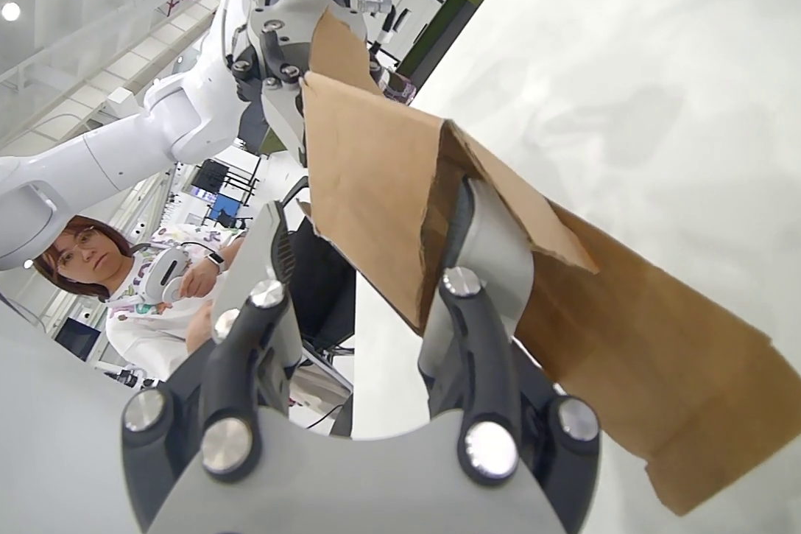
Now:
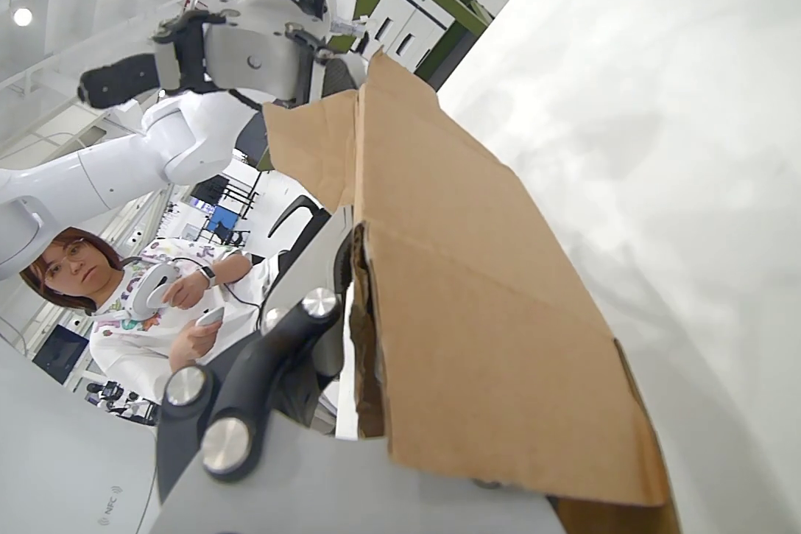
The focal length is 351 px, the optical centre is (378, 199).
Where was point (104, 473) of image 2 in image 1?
hidden
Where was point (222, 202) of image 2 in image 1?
[223, 190]
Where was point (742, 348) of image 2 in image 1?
[748, 279]
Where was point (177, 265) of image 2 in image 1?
[185, 249]
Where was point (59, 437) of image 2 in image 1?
[87, 412]
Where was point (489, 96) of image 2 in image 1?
[492, 61]
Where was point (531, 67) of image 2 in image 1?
[534, 30]
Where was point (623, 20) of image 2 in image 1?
out of view
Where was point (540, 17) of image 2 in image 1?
out of view
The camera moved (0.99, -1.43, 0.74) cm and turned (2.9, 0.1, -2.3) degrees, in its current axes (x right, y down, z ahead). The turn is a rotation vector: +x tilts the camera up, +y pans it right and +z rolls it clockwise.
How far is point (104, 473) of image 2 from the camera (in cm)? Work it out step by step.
Same point in image 1: hidden, so can't triangulate
Estimated depth ≈ 35.5 cm
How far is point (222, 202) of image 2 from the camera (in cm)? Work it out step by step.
Same point in image 1: (223, 190)
Lens distortion: small
Without the rotation = (223, 190) rotated by (-2.9, -0.1, 2.3) degrees = (222, 202)
Disparity in x = 222 - 222 = 0 px, too small to triangulate
Estimated depth ≈ 474.0 cm
